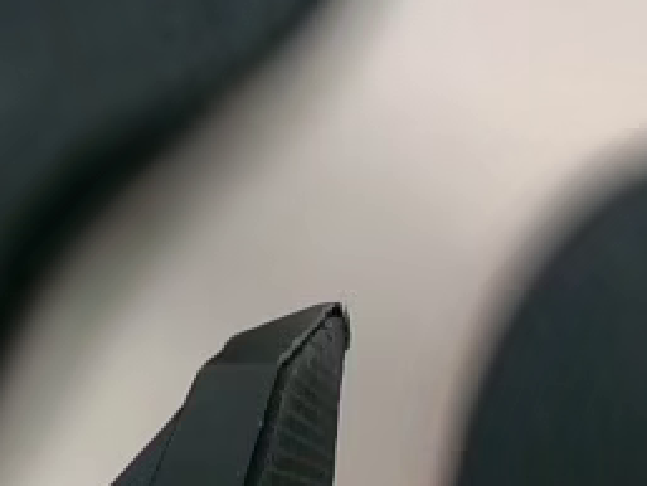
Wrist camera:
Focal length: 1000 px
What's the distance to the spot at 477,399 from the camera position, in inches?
~7.1 inches

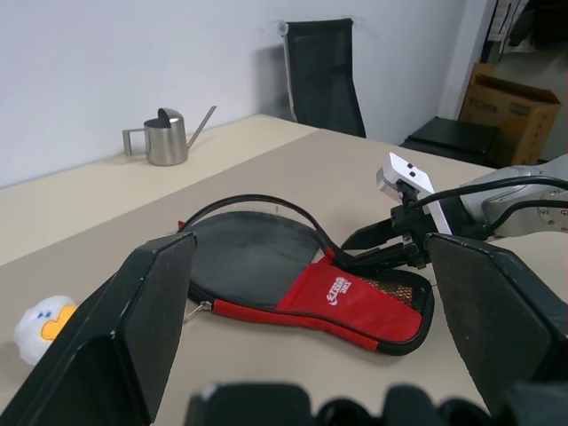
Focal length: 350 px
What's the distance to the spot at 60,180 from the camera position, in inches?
~22.3 inches

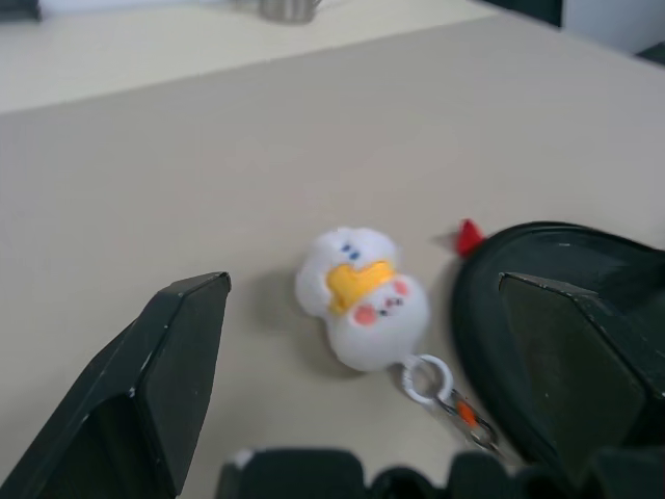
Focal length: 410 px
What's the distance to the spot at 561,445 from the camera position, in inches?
~3.1 inches

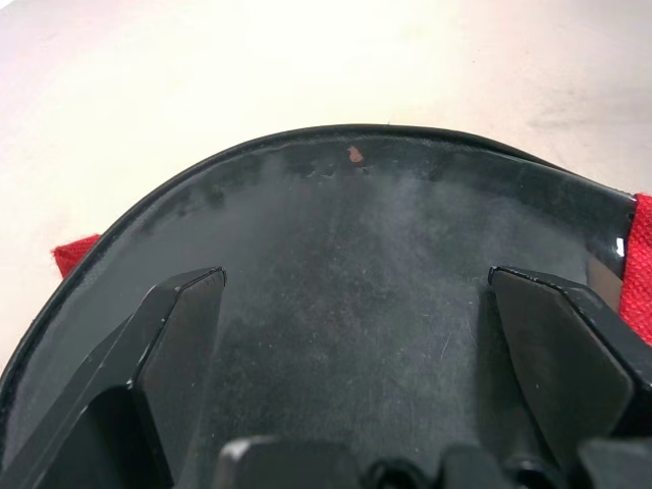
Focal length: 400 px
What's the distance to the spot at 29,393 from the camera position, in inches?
~4.0 inches

